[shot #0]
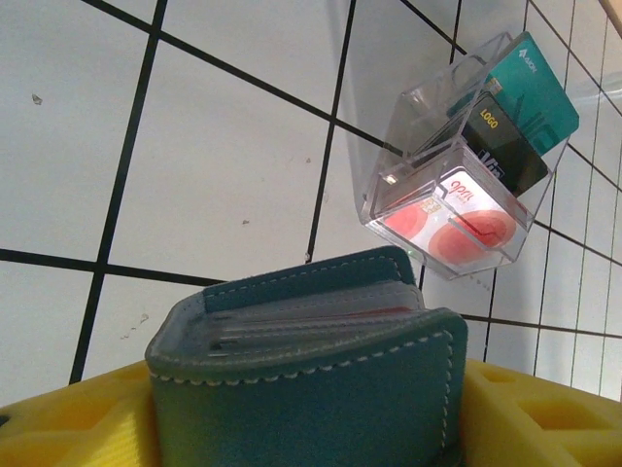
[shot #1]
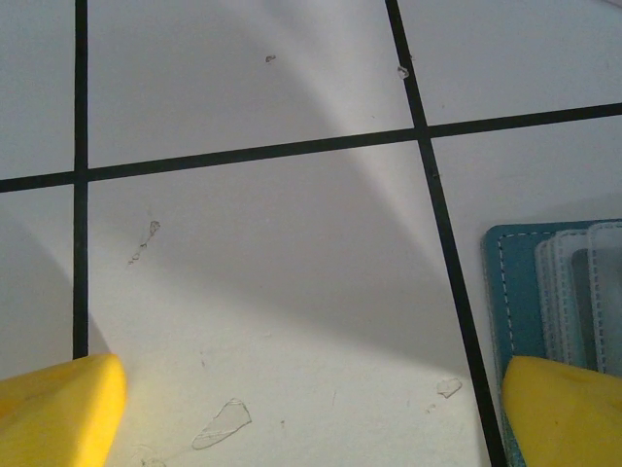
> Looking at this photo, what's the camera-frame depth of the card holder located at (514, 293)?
About 10.1 cm.
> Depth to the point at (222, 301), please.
About 10.1 cm.
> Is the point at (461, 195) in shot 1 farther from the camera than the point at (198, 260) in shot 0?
No.
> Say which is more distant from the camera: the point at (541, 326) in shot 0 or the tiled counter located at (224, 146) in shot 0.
The point at (541, 326) in shot 0.
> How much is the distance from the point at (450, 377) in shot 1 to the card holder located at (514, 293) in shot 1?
About 2.8 cm.
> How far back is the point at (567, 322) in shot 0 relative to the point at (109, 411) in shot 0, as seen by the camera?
About 35.9 cm.
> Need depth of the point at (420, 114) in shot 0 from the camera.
About 23.6 cm.
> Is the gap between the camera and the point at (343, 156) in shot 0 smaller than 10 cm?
No.
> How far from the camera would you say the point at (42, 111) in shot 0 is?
About 13.7 cm.
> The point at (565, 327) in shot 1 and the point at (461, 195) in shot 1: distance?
About 4.3 cm.
